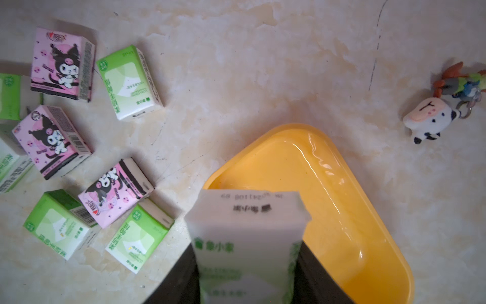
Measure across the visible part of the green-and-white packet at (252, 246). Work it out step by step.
Physical size ≈ 4.5 cm
Endpoints: (192, 246), (300, 246)
Size in pixels = 300 - 192 = 108 px
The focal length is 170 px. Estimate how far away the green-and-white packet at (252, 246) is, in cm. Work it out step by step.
Depth = focal length * physical size / size in pixels = 170 * 4.5 / 108 = 7.1 cm
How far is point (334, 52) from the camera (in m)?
0.237
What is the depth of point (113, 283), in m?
0.254
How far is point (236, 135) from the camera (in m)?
0.241
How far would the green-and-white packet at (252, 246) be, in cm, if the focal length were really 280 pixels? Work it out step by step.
Depth = focal length * physical size / size in pixels = 280 * 4.5 / 108 = 11.7 cm
